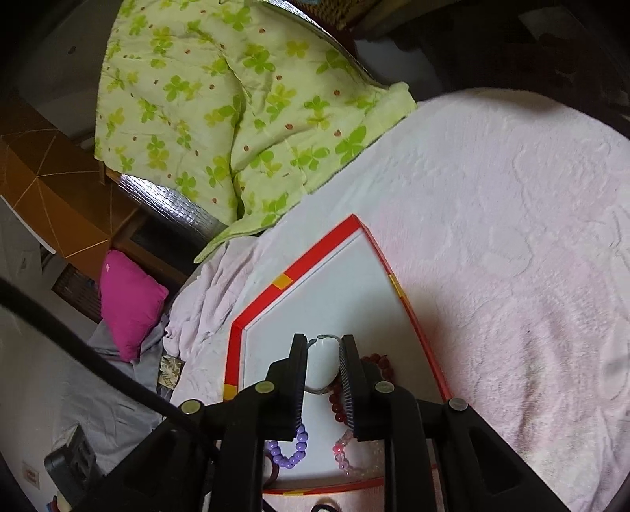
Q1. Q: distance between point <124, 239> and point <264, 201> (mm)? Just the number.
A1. 657

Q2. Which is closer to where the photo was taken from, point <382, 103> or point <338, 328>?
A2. point <338, 328>

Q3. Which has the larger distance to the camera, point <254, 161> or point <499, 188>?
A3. point <254, 161>

